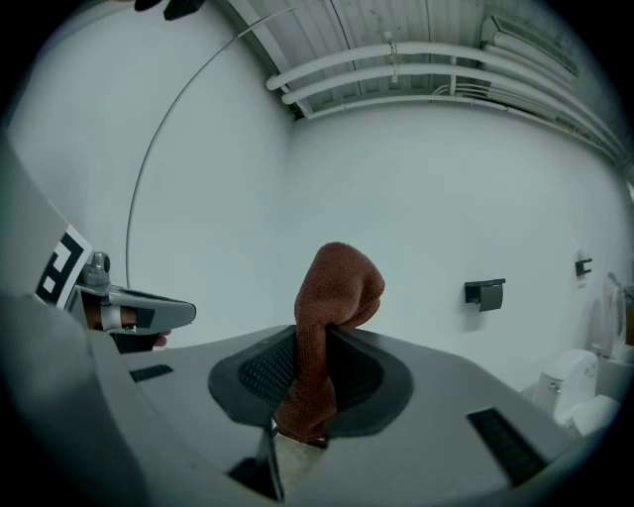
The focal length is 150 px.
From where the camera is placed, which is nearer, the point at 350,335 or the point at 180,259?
the point at 350,335

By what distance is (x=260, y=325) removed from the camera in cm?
74.2

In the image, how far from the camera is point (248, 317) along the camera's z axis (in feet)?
2.204

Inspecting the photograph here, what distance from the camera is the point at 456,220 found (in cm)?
58.1

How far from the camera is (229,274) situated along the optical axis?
23.52 inches

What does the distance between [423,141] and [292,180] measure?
0.926m

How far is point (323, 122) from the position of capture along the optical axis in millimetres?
1045

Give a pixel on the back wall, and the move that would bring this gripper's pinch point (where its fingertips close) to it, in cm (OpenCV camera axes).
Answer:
[446,199], offset (67.5, -32.0, 50.8)

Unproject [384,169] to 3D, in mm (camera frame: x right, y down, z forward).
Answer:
(392, -475, 770)

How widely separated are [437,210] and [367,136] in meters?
0.687

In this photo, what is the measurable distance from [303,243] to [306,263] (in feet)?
0.413

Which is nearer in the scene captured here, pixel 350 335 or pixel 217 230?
pixel 350 335

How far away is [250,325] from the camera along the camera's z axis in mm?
676

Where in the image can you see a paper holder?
[484,293]

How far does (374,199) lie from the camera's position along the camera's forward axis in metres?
0.763

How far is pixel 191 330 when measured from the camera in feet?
1.319

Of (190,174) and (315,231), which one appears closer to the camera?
(190,174)

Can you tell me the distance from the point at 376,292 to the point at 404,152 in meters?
1.014

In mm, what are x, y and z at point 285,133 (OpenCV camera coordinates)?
(-270, -993, 1056)
